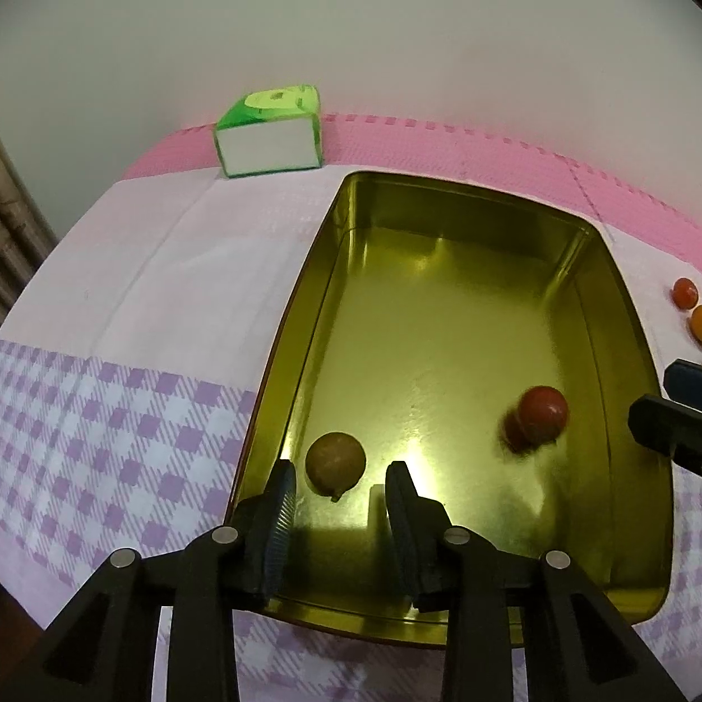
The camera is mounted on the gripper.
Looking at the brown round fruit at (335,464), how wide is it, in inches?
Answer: I'd put it at 1.1 inches.
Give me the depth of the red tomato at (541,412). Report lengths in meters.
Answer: 0.134 meters.
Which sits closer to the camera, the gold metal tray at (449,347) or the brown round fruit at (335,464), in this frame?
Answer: I'd say the brown round fruit.
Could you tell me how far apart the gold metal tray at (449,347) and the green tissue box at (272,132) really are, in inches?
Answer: Estimated: 9.7 inches.
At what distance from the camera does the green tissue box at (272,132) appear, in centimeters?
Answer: Roughly 24.8 centimeters.
